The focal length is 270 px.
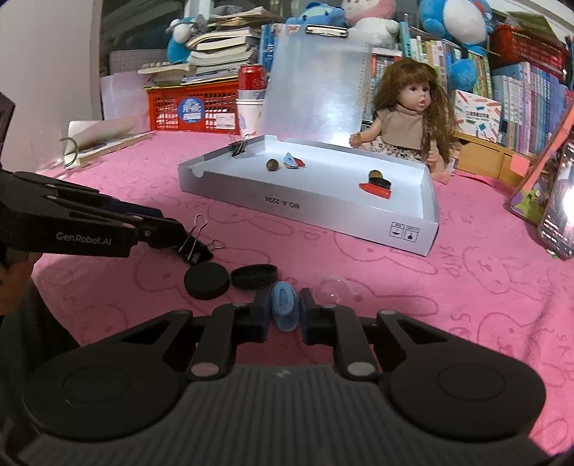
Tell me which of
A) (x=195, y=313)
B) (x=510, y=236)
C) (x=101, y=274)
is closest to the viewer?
(x=195, y=313)

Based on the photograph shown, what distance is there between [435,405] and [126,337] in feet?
0.27

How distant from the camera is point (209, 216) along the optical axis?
0.28 m

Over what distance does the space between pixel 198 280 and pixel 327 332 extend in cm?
12.1

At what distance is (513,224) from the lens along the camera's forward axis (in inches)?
11.89

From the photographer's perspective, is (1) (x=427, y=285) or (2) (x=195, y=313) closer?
(2) (x=195, y=313)

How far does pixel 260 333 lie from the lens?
89 mm

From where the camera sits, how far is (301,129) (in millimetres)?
551

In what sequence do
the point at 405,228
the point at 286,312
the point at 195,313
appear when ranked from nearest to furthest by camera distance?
1. the point at 286,312
2. the point at 195,313
3. the point at 405,228

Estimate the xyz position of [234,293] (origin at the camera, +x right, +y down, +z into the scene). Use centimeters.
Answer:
(-3.5, 4.6, 18.3)

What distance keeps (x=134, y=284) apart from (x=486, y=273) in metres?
0.32

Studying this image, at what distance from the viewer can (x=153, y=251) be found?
22.0 centimetres

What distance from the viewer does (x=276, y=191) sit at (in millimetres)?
266

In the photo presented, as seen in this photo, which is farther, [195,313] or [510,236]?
[510,236]

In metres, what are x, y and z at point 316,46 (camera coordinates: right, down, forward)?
(0.076, -0.424, 0.515)

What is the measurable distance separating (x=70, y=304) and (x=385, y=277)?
10.07 inches

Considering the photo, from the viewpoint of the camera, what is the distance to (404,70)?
39.8 cm

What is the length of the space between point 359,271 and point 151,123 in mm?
846

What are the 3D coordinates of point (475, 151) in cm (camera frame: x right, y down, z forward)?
(42.7, -17.2, 46.6)

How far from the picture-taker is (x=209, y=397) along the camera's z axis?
46mm

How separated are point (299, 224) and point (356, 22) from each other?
631 mm

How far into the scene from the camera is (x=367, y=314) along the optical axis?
172 mm

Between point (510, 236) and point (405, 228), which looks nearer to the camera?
point (405, 228)
